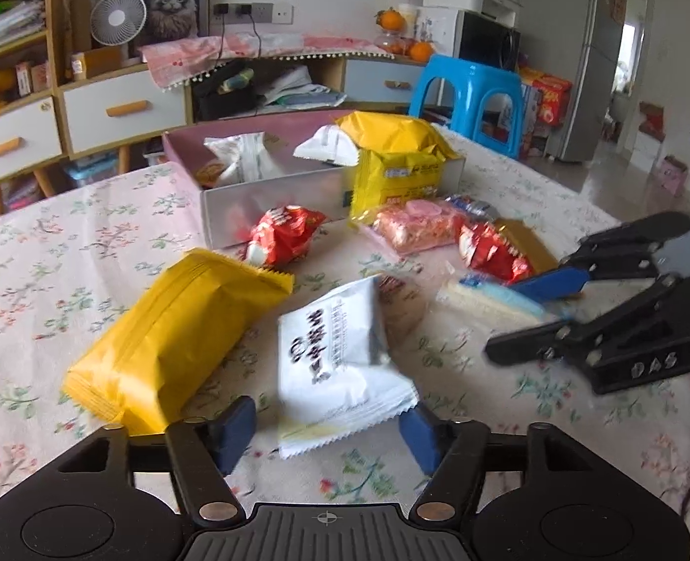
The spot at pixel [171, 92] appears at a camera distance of 891 mm.
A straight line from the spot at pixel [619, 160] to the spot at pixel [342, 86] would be 3048 mm long.
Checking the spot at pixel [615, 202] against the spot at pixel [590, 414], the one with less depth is the spot at pixel [590, 414].
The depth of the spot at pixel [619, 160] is 2681 mm.
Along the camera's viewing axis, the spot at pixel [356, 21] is 1281 mm out.
